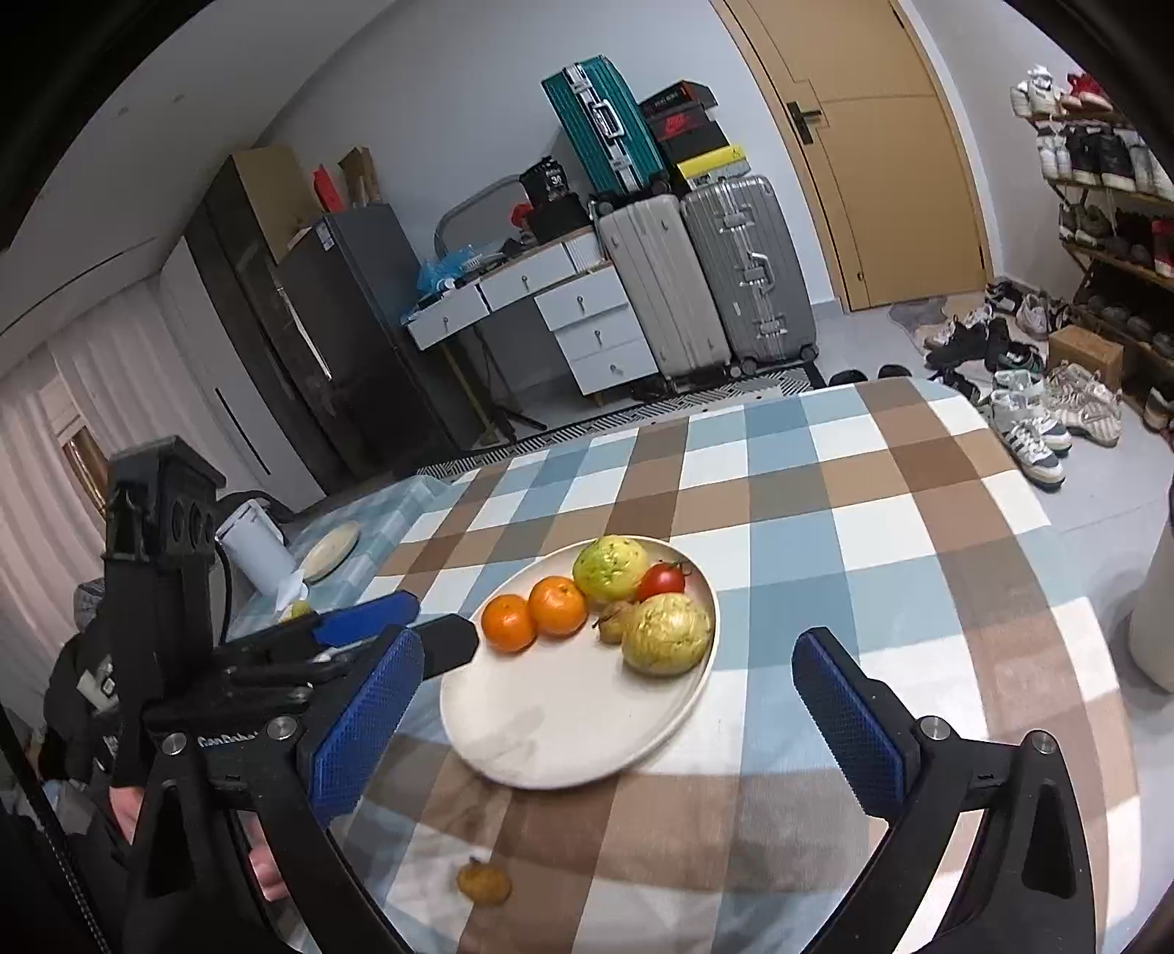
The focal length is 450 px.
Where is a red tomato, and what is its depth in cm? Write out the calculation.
Pixel: (666, 577)
Opposite edges: (639, 584), (684, 574)
Size in the image = sqrt((684 - 639)**2 + (584 - 574)**2) = 46 px
Actual size ~ 3.0 cm
Distance from the camera = focal length * actual size / size in the image = 450 * 3.0 / 46 = 29.3 cm
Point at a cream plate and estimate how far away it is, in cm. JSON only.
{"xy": [560, 713], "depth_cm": 26.6}
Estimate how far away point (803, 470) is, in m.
0.37
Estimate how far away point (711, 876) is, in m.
0.15
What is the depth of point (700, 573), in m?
0.28
